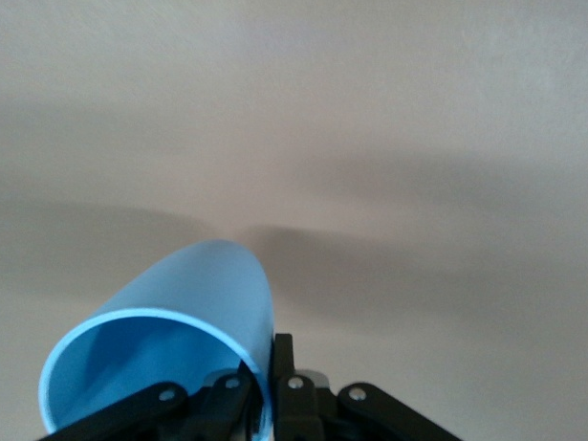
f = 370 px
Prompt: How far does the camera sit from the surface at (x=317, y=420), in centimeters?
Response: It's 9.3 centimeters away.

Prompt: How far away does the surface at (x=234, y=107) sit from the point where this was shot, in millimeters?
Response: 248 millimeters, roughly.

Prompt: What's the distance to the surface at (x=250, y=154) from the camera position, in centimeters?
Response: 25.9 centimeters or so.

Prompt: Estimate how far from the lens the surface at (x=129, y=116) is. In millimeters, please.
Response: 252 millimeters from the camera.

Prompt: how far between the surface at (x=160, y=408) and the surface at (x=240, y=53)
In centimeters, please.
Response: My estimate is 20.8 centimeters.

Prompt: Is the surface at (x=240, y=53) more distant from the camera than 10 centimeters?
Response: Yep

